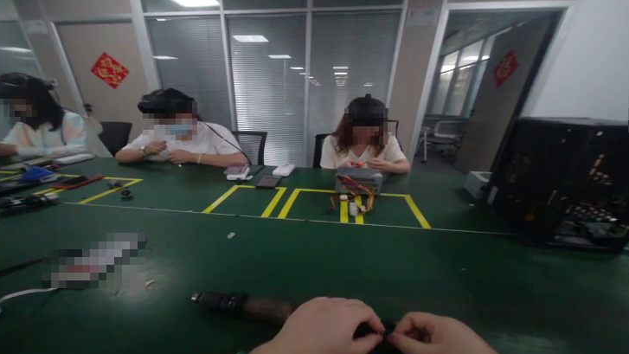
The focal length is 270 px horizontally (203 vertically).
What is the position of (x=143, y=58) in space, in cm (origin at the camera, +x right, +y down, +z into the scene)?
(-198.9, -182.4, 305.8)

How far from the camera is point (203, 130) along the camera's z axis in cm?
129.5

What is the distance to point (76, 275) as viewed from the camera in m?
0.435

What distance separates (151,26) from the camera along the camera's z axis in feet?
9.178

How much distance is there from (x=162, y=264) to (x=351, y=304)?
0.388 meters

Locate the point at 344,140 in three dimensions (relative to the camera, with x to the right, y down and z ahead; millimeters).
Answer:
(144, -233, 1322)

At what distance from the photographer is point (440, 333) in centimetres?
30.8

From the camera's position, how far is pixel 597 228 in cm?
62.8

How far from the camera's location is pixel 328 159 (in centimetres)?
143.3

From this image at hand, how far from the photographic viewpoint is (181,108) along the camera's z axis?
120.6 cm

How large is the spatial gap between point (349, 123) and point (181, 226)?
915mm

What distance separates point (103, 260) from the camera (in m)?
0.475

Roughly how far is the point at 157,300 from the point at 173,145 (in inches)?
41.20

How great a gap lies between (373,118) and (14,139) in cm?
217.2

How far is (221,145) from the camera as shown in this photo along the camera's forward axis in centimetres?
127.3

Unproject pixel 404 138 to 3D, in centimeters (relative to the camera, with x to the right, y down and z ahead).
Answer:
(91.0, -51.5, 279.8)

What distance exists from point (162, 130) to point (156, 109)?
11.9 centimetres
